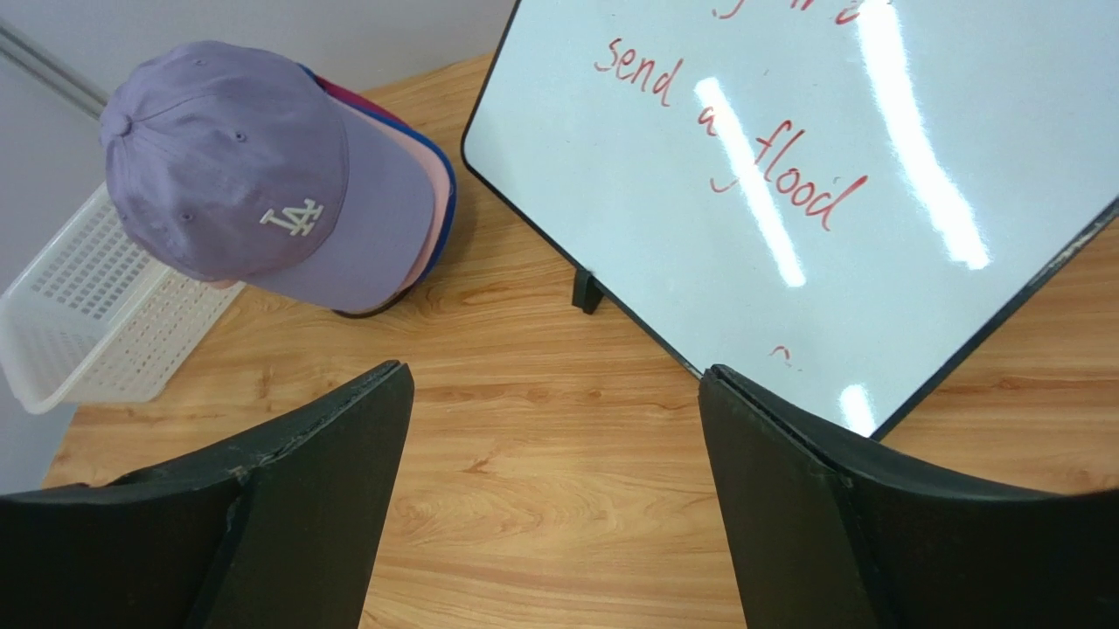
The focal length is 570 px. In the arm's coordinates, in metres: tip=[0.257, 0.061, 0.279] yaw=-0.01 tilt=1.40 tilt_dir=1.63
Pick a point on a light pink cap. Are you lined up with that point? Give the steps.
Light pink cap: pixel (441, 191)
Spot straight below the gripper: (708, 525)
Error right in the image: about -0.171 m
Error up in the image: about 0.258 m
Image right, in the arm's axes = (cos(yaw), sin(yaw)) = (cos(-0.01), sin(-0.01)) = (1.000, -0.010)
Image up, in the arm's axes = (-sin(yaw), cos(yaw)) = (0.010, 1.000)
Move = error right * image right + error up * image up = -0.171 * (1.000, -0.010) + 0.258 * (0.010, 1.000) = (-0.168, 0.260) m
Goal = tip + move = (0.257, 0.061) + (-0.168, 0.260) = (0.089, 0.321) m
Length of the move = sqrt((-0.168)^2 + 0.260^2) = 0.310 m
Lined up (within 0.02 m)? 0.310 >= 0.02, so no
